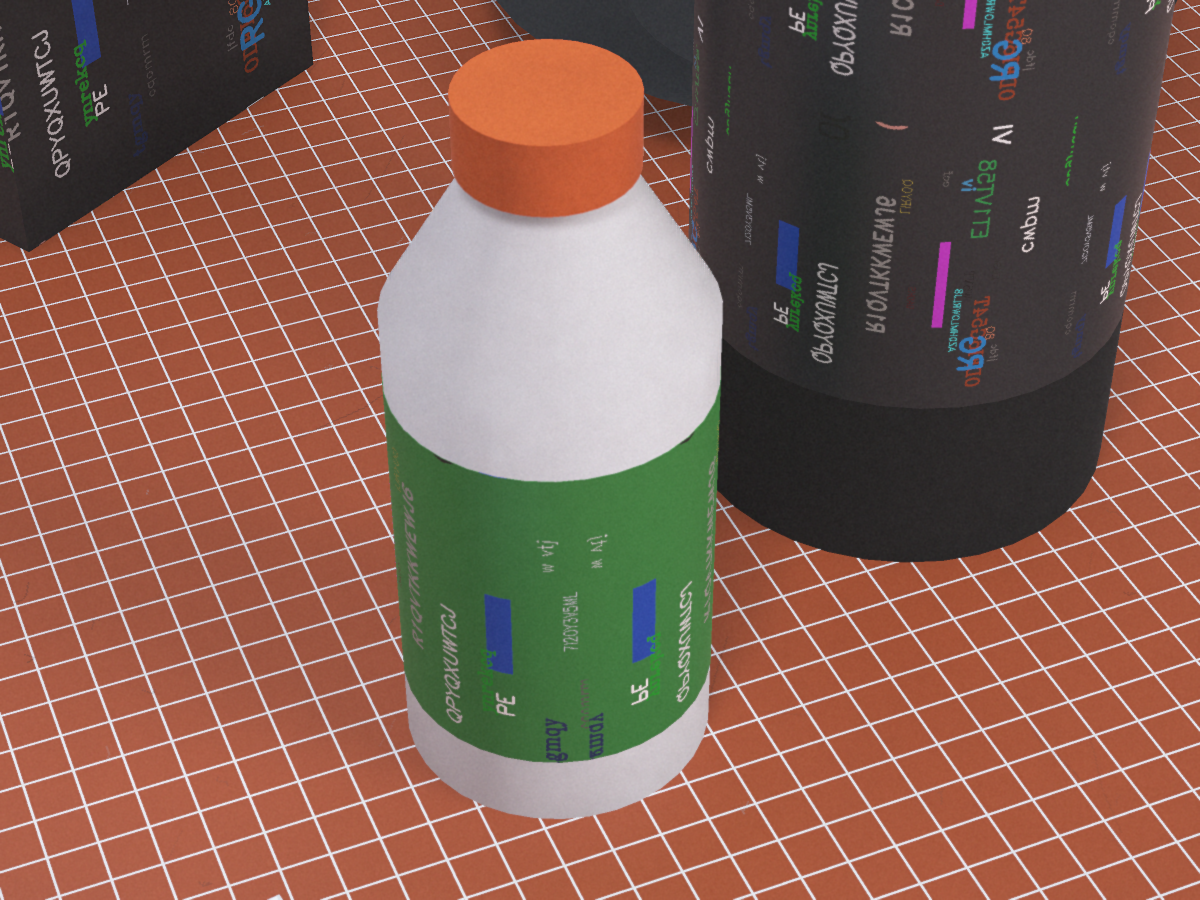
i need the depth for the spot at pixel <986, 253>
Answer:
Estimated at 45.9 cm.
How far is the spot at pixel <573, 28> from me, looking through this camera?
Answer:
That's 63.3 cm.
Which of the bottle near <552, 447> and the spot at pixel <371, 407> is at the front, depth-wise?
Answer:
The bottle near <552, 447> is closest.
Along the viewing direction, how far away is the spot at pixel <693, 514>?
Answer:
42.6 cm.
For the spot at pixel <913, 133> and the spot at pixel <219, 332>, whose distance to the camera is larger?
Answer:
It's the spot at pixel <219, 332>.
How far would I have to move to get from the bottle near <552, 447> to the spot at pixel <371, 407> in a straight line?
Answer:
Somewhere around 15.1 cm.
